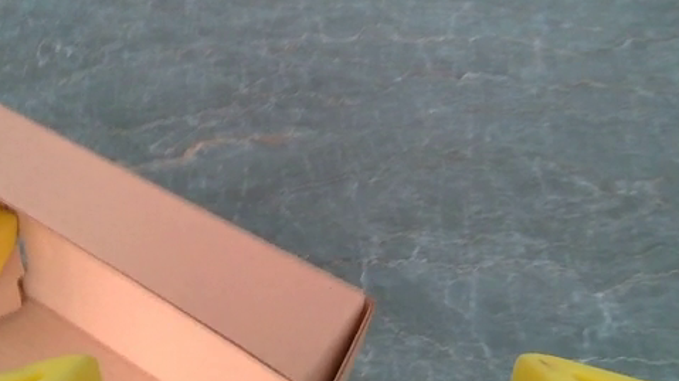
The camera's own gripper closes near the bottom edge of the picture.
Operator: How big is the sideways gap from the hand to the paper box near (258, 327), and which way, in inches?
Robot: 0.4 in to the left
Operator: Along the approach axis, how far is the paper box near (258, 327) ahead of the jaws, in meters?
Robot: 0.035 m
